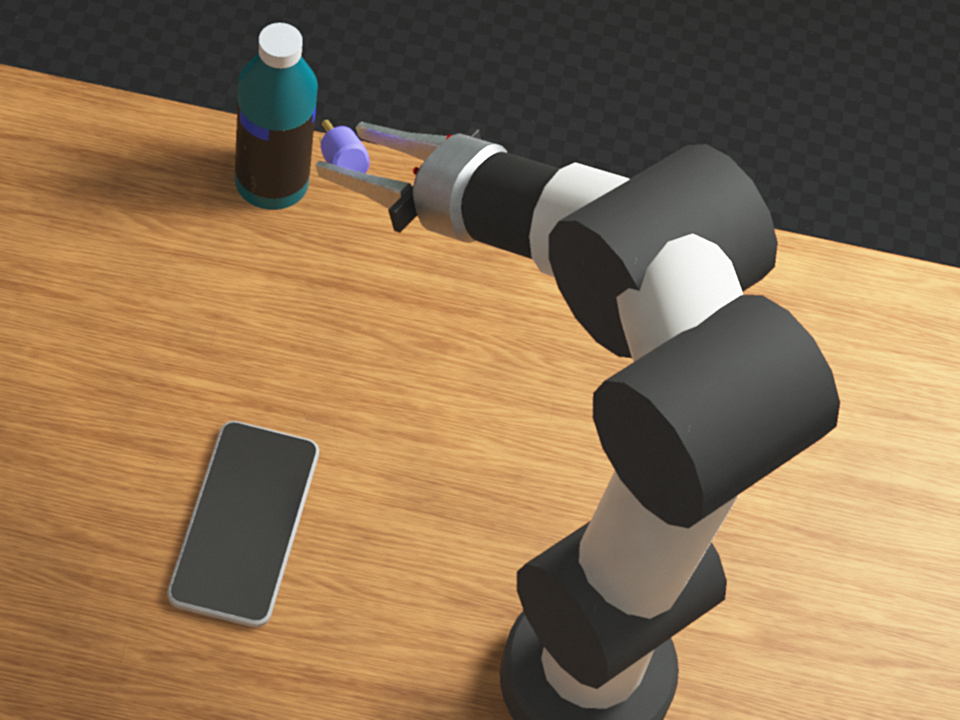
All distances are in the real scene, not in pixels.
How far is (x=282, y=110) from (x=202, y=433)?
237mm

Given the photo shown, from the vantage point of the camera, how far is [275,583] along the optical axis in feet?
5.227

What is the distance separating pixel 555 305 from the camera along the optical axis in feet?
5.732

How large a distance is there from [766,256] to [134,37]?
1.792m

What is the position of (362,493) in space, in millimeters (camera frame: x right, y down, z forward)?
(-83, 94, 1646)

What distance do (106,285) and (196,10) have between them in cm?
137.1

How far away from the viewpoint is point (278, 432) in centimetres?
165.5

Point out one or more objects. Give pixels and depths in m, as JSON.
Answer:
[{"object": "plug", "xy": [343, 148], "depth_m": 1.460}, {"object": "bottle", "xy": [275, 121], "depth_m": 1.669}]

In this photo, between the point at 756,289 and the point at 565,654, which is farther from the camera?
the point at 756,289

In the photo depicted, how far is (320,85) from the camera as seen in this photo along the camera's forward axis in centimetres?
297.9

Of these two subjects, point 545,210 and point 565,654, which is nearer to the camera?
point 545,210

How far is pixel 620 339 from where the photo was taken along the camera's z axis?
52.57 inches

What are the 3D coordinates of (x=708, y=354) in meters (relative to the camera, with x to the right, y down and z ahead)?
(0.119, -0.003, 1.217)

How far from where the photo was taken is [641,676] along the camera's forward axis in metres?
1.538

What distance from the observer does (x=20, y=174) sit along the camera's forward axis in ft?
5.755

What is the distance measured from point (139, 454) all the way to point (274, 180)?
0.772 feet

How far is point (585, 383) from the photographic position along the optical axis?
67.50 inches

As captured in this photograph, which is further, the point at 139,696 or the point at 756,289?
the point at 756,289
